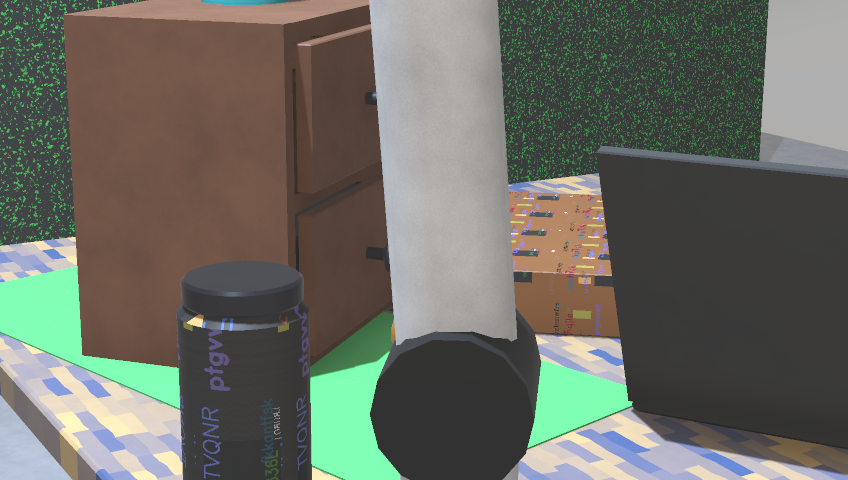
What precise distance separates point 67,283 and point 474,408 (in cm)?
70.5

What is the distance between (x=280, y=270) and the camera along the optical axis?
2.760ft

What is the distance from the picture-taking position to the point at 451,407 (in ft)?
2.321

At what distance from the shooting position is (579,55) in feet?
16.860

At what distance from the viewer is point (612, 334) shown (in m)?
1.178

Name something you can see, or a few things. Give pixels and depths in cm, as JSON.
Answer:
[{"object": "jar", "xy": [244, 373], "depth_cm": 80.6}]

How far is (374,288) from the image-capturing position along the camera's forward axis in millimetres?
1186

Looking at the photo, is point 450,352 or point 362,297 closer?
point 450,352

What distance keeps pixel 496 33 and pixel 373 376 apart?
440 millimetres

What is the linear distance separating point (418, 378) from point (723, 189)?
0.895 ft

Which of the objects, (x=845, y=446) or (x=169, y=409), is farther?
(x=169, y=409)

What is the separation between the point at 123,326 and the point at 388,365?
45.1 cm

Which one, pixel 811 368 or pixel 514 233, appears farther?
pixel 514 233

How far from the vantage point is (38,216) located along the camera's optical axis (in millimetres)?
3760

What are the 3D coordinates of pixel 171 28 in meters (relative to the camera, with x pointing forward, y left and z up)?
(1.041, 0.176, 0.148)

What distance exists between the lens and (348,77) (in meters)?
1.097

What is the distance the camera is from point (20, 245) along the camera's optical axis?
4.780 feet

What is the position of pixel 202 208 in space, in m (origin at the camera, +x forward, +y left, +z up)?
(1.066, 0.158, 0.023)
